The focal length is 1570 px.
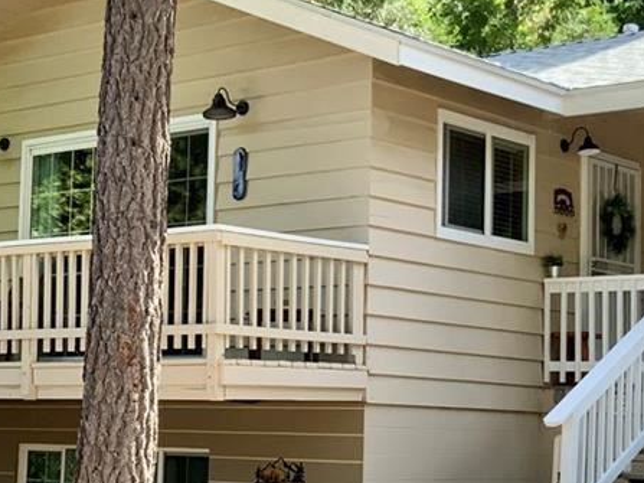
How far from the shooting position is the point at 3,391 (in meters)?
12.2

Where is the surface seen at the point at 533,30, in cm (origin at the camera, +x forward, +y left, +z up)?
(2797, -376, 374)

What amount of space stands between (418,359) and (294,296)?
1581 millimetres

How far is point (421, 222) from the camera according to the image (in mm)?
12531

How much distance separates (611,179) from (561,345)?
6.11ft

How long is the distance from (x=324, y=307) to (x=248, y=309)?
596mm

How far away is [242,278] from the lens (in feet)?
35.7

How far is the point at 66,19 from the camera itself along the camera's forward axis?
14.7 metres

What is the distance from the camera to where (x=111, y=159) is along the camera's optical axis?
950cm

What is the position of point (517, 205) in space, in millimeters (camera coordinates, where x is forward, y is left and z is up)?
(13538, -1685, 310)

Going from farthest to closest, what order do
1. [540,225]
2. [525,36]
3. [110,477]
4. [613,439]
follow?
[525,36], [540,225], [613,439], [110,477]

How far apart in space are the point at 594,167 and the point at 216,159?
3.47 m

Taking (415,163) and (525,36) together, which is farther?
(525,36)

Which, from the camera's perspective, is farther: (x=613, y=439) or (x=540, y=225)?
(x=540, y=225)

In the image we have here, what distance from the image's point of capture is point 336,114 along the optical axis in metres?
12.4

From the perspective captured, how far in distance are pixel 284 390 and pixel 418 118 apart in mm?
2669

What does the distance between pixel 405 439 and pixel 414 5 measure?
1648 cm

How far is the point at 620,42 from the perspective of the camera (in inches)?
632

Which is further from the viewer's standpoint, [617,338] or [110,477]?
[617,338]

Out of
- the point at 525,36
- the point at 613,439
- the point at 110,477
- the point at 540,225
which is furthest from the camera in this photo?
the point at 525,36

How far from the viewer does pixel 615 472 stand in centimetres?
1145

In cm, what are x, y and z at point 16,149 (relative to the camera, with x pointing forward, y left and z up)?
(1497, 293, 88)

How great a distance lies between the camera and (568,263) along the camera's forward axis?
13.9 metres
